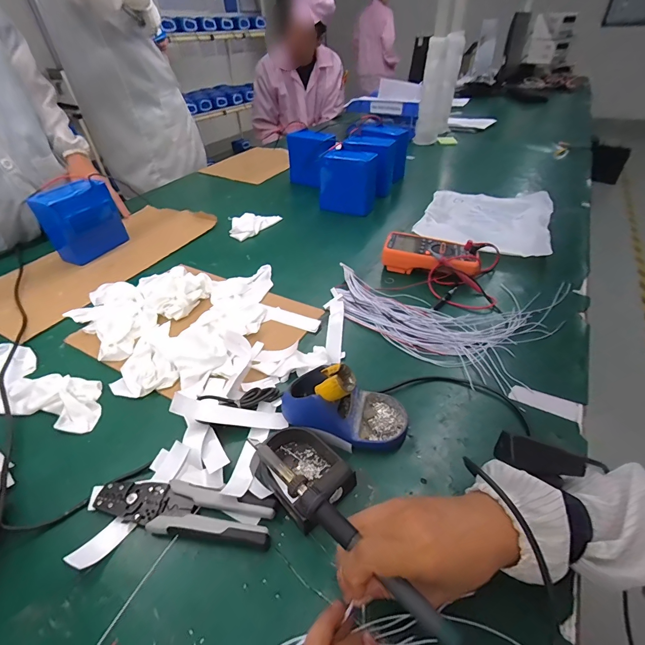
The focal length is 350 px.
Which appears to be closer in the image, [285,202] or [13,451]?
[13,451]

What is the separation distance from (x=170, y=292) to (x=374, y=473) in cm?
46.2

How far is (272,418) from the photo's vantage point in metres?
0.456

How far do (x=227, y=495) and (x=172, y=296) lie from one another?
1.273 ft

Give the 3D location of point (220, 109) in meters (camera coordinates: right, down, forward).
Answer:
(-0.675, -1.409, 2.295)

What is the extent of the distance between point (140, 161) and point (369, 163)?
77.6 cm

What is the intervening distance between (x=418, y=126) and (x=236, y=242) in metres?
0.908

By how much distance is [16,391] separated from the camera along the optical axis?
0.494 m

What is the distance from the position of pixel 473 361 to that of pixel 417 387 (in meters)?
0.099

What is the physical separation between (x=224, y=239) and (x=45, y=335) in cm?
40.7

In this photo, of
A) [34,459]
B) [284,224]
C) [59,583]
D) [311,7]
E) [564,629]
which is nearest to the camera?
[564,629]

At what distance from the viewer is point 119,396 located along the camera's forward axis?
1.619ft

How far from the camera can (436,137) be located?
1309 millimetres

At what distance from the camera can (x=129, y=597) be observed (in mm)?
324

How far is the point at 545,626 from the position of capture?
0.291 metres

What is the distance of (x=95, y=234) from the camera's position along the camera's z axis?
2.503 ft

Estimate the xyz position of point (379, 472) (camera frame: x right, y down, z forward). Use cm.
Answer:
(6.5, 17.2, 39.8)

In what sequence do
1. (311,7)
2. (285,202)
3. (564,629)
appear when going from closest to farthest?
(564,629), (285,202), (311,7)

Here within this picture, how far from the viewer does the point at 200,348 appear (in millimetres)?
517

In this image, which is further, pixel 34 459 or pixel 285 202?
pixel 285 202

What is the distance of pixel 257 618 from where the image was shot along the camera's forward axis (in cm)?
30.7

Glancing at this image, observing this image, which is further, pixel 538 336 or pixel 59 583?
pixel 538 336

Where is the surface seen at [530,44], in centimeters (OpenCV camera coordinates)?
(121.7, -162.7, 203.2)
